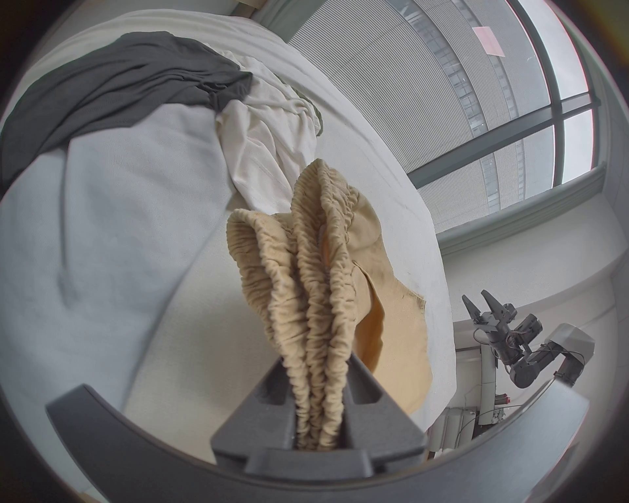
what depth is the spot at (210,153) at
(Unit: mm)
=> about 116 millimetres
What's the z-distance of the spot at (293,152) from the camera (mm)?
=> about 162 millimetres
Work out how far the spot at (235,111) is from the camera's viewpoint. (Unit: mm)
=> about 112 millimetres
